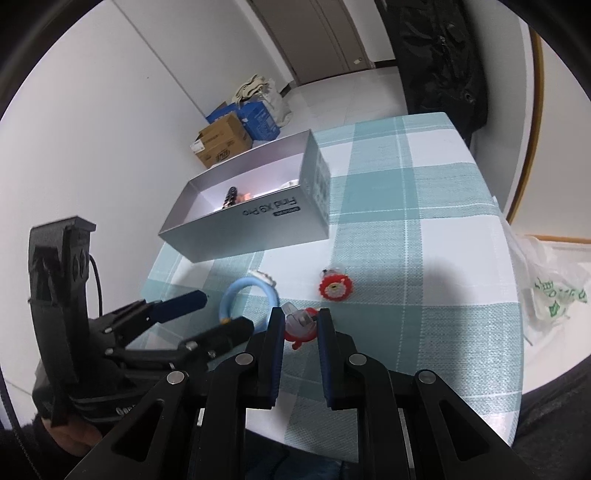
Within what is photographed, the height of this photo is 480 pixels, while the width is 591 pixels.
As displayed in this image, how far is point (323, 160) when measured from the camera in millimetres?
225

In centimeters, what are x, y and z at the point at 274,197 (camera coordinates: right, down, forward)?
(-1.9, -4.3, 16.3)

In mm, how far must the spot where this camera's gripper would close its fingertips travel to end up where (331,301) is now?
41

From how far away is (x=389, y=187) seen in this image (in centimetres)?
20.0

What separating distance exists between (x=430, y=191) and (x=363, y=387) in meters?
0.18

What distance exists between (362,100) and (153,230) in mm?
1491

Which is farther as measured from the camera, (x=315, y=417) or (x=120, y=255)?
(x=120, y=255)

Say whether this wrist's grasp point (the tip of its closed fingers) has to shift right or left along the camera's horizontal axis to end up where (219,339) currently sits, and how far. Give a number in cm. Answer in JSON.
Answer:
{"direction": "left", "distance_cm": 5.1}

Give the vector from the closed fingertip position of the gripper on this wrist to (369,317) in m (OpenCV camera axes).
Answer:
(0.045, 0.005, 0.016)

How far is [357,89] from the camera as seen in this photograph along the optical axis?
140.0 cm

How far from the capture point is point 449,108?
296mm

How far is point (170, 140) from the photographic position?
3.091 feet

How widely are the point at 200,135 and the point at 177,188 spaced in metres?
0.34

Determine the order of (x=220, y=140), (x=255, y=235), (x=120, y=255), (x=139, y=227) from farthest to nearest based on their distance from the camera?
(x=220, y=140)
(x=139, y=227)
(x=120, y=255)
(x=255, y=235)

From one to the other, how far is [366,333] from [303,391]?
5.8 centimetres

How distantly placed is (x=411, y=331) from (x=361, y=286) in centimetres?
5.0

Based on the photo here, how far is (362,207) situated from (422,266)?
8.1 cm

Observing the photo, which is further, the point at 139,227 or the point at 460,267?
the point at 139,227

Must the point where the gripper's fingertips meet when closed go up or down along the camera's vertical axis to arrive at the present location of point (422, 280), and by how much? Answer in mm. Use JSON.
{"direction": "up", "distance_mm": 20}

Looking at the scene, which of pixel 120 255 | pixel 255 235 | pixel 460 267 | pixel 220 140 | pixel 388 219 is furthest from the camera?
pixel 220 140

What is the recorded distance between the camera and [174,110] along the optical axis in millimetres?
917

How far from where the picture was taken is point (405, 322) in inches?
5.21

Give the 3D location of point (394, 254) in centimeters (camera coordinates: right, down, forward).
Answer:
(7.0, -0.2, 16.2)

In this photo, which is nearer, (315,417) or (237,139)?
(315,417)

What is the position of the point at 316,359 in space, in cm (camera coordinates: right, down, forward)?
(1.0, 7.0, 14.4)

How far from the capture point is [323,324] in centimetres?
10.1

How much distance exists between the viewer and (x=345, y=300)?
16.0cm
